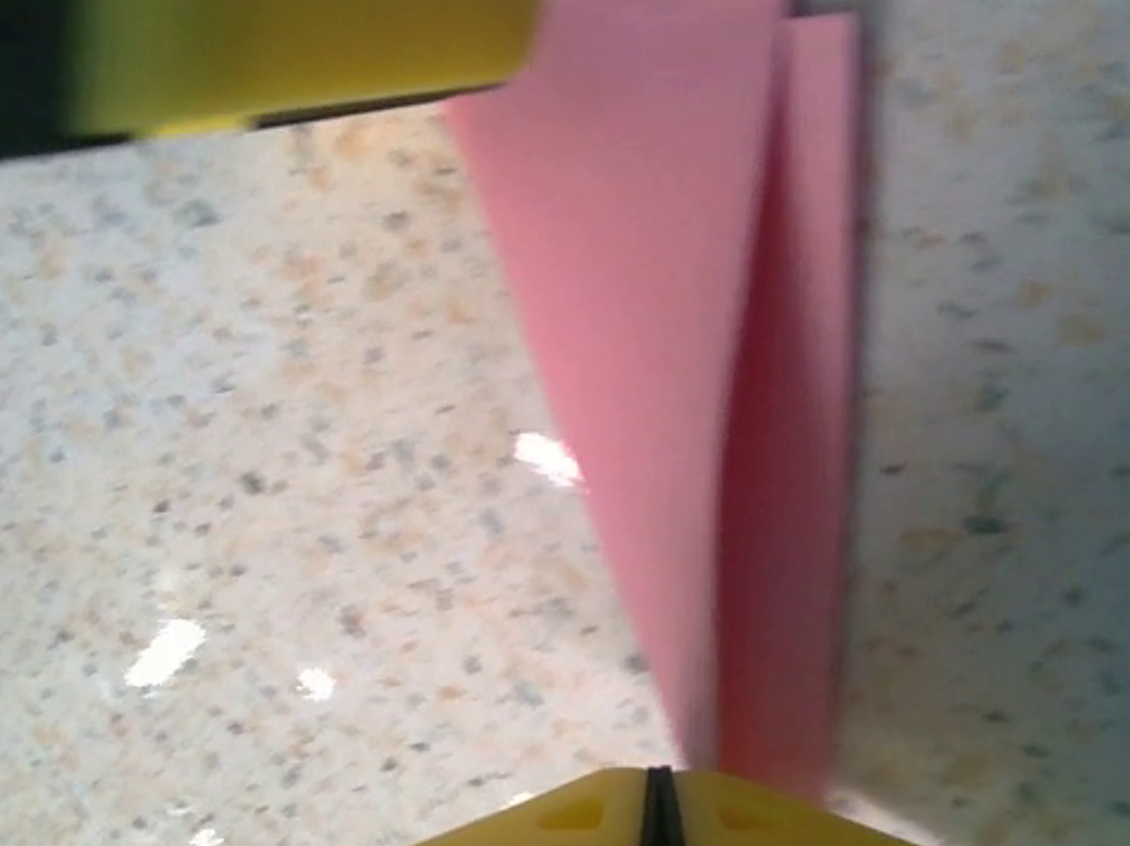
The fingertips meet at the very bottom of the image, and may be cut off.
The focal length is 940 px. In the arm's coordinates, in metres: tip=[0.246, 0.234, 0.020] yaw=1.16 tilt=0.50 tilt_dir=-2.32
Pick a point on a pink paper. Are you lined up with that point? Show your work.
Pink paper: at (694, 361)
Spot straight below the gripper: (714, 745)
Offset right in the image ≈ -0.002 m
Offset up in the image ≈ 0.043 m
Image right, in the arm's axes = (cos(yaw), sin(yaw)) = (cos(1.16), sin(1.16)) = (0.399, 0.917)
Image up, in the arm's axes = (-sin(yaw), cos(yaw)) = (-0.917, 0.399)
Move = offset right × image right + offset up × image up = -0.002 × (0.399, 0.917) + 0.043 × (-0.917, 0.399) = (-0.040, 0.015) m
Goal = tip + move = (0.246, 0.234) + (-0.040, 0.015) = (0.206, 0.249) m
Length of the move = √((-0.040)² + 0.015²) = 0.043 m
Lined up (within 0.02 m)? 0.043 ≥ 0.02, so no
